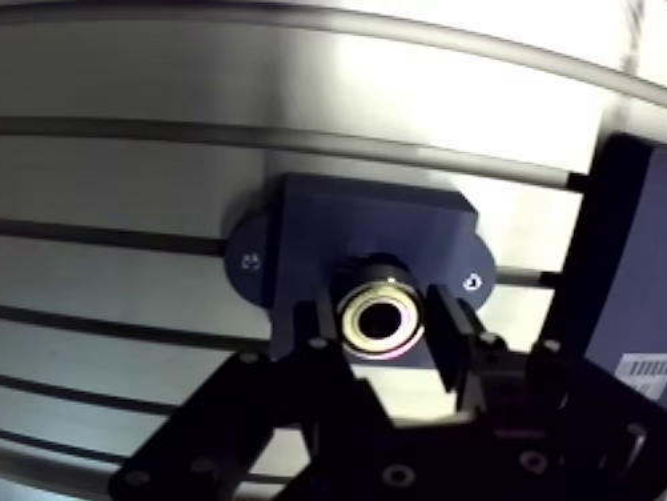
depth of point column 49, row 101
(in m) 0.184
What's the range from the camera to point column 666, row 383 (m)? 0.265
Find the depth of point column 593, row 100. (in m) 0.198
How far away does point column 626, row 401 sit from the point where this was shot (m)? 0.109
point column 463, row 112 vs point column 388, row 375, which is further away point column 388, row 375
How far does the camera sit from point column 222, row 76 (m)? 0.187
